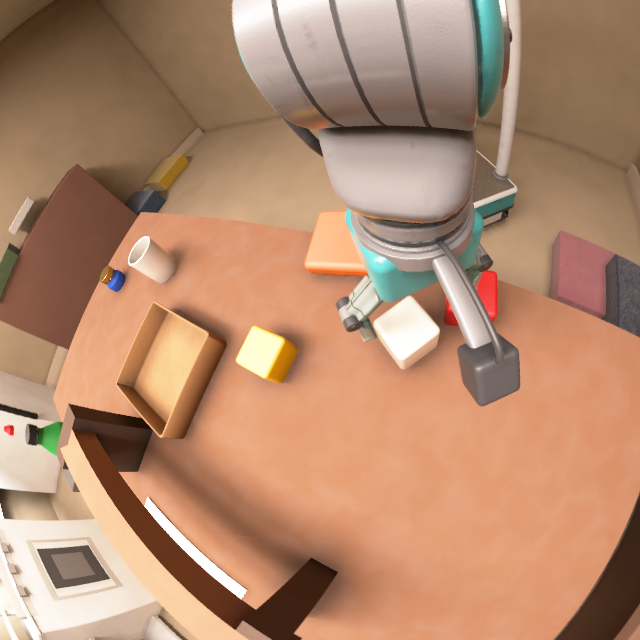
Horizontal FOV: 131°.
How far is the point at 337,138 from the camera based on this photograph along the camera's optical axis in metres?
0.090

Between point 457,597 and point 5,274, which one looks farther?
point 5,274

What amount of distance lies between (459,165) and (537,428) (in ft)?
1.043

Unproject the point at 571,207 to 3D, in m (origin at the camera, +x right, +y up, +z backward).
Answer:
(1.350, 0.604, -0.991)

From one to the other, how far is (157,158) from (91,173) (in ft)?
2.575

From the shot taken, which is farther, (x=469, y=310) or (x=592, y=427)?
(x=592, y=427)

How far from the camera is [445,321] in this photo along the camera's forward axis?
31.5 cm

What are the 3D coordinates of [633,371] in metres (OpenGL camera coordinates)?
(0.423, -0.070, -0.202)

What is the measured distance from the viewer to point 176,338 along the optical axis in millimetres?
461

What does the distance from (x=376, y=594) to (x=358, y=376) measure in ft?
0.963

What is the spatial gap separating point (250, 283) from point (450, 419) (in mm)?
359

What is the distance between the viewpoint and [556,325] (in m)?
0.271

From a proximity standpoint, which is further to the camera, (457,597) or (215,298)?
(215,298)

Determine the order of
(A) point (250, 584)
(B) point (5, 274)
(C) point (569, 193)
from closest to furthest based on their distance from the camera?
1. (A) point (250, 584)
2. (C) point (569, 193)
3. (B) point (5, 274)

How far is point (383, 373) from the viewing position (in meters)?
0.331

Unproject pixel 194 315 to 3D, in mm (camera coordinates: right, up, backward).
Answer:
(-227, 8, -473)

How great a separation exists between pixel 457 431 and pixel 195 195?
2.460m

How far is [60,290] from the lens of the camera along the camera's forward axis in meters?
1.575

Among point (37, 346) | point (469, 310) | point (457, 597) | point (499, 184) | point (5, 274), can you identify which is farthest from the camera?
point (37, 346)

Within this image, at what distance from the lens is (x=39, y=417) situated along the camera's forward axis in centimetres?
141.2

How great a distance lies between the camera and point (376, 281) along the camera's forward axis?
153 mm

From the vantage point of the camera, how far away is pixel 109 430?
0.333 m

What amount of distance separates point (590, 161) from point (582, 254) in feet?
3.383
